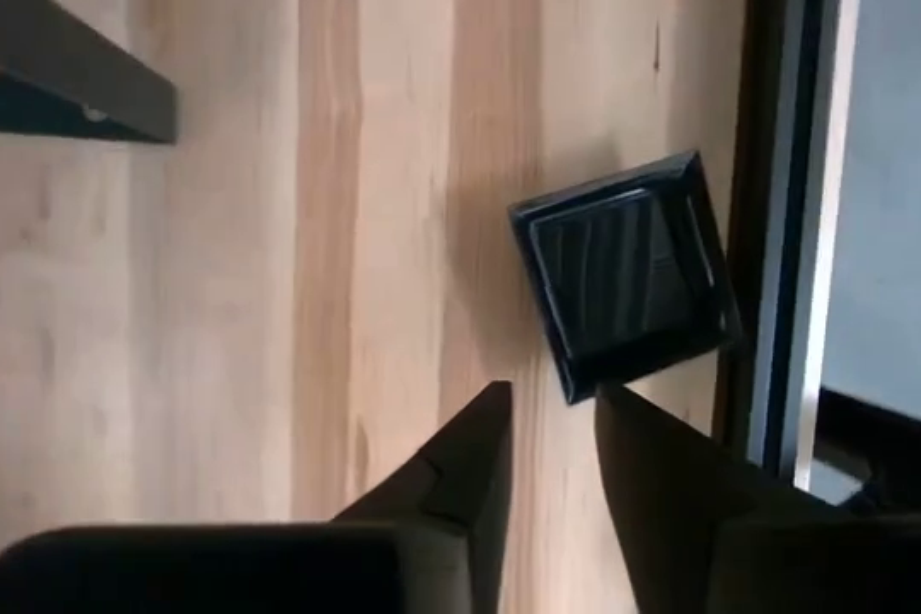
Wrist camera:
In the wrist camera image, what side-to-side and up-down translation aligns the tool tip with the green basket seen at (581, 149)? can't see any green basket
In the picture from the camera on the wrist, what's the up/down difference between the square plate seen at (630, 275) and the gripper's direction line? up by 0.3 cm
